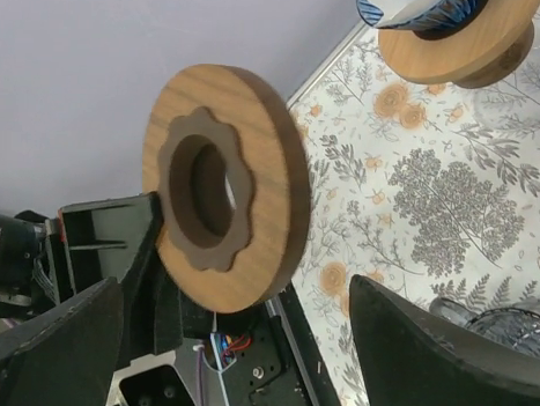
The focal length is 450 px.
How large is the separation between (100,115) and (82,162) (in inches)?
3.90

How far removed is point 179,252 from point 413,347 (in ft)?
0.424

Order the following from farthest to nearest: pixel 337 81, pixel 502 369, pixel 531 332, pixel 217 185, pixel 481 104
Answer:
pixel 337 81, pixel 481 104, pixel 531 332, pixel 217 185, pixel 502 369

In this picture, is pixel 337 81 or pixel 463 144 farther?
pixel 337 81

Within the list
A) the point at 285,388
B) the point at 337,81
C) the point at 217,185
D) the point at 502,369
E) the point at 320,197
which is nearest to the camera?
the point at 502,369

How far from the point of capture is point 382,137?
1.785ft

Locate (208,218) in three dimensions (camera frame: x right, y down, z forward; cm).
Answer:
(-2.8, 0.7, 20.4)

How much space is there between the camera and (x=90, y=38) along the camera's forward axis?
0.594m

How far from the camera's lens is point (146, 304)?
25.7 cm

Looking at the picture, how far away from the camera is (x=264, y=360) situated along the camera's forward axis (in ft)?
1.833

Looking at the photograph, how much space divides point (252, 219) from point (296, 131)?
3.4 centimetres

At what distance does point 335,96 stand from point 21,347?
57.9cm

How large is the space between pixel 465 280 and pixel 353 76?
1.005 feet

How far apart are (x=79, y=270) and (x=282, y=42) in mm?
533

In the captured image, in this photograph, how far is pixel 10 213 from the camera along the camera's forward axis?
0.766 meters

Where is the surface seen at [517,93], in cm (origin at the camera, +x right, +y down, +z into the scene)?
(23.2, -10.3, 44.6)

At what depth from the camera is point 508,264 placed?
0.404 meters

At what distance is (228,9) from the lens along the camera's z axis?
0.624 metres

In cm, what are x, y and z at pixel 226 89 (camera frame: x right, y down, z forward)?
(-1.6, -4.0, 16.3)

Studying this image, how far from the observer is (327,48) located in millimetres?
691

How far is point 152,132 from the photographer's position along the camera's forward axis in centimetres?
20.5

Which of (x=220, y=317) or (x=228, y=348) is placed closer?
(x=220, y=317)
